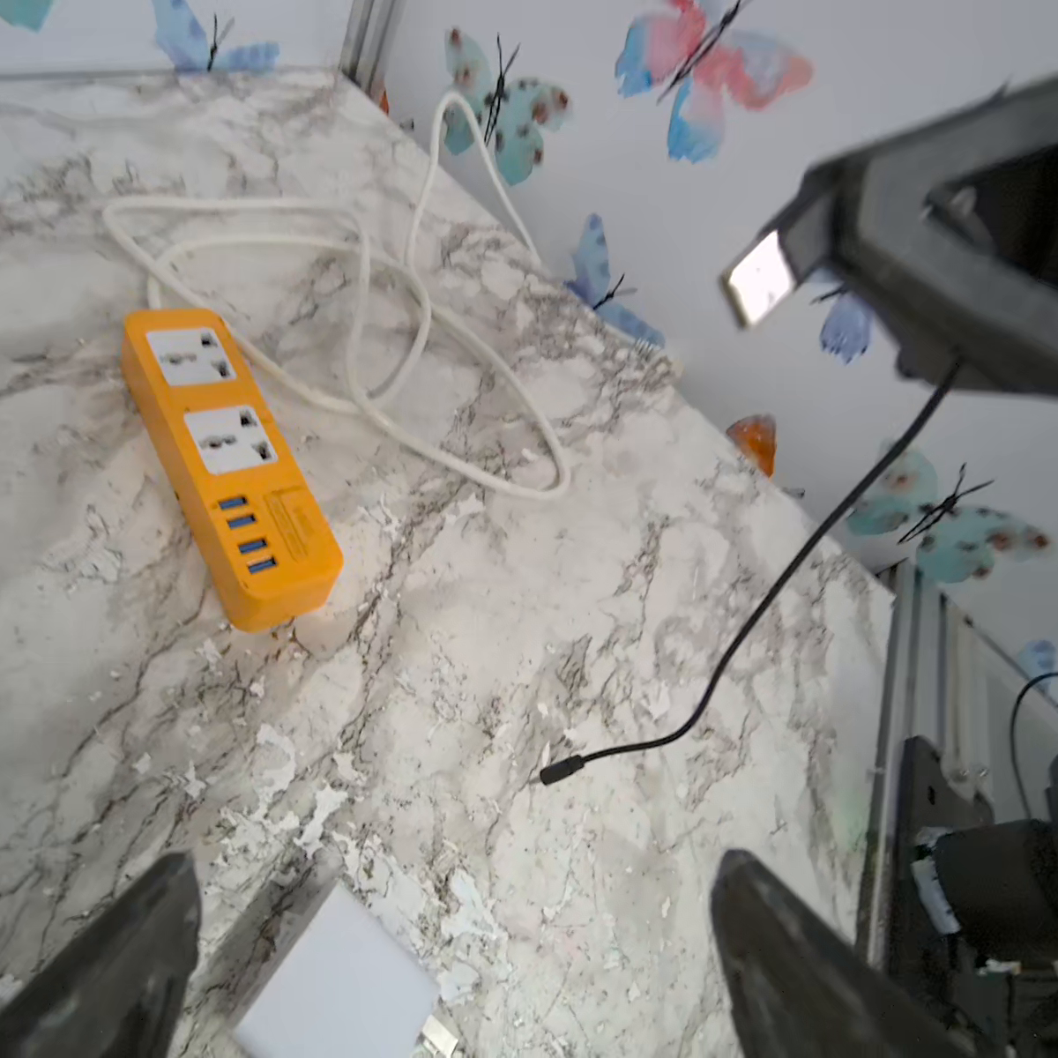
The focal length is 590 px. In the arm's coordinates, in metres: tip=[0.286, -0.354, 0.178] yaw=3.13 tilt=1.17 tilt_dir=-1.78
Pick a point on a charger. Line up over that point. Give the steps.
Charger: pixel (343, 980)
Going straight down, the gripper lands at: (258, 960)
Gap right in the image ≈ 0.024 m
Gap up in the image ≈ -0.007 m
Image right, in the arm's axes = (cos(yaw), sin(yaw)) = (cos(3.13), sin(3.13)) = (-1.000, 0.012)
Image up, in the arm's axes = (-sin(yaw), cos(yaw)) = (-0.012, -1.000)
Move = gap right * image right + gap up * image up = 0.024 * (-1.000, 0.012) + (-0.007) * (-0.012, -1.000) = (-0.024, 0.007) m
Goal = tip + move = (0.286, -0.354) + (-0.024, 0.007) = (0.262, -0.347) m
Distance to move = sqrt((-0.024)^2 + 0.007^2) = 0.025 m
Lined up already (within 0.02 m)? 0.025 >= 0.02, so no
